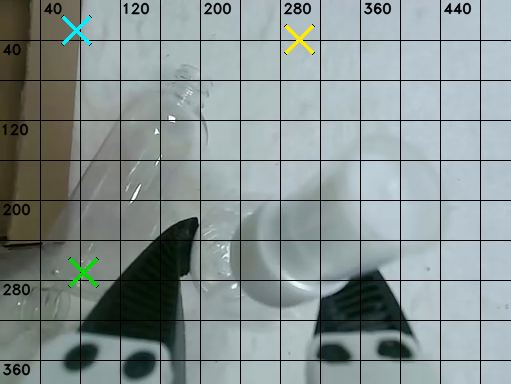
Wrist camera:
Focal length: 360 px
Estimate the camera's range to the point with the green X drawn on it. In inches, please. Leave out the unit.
7.2
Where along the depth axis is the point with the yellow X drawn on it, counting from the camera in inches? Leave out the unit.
8.5
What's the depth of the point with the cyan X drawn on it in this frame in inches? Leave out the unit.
8.0
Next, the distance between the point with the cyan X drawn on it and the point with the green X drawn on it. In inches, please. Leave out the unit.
5.3
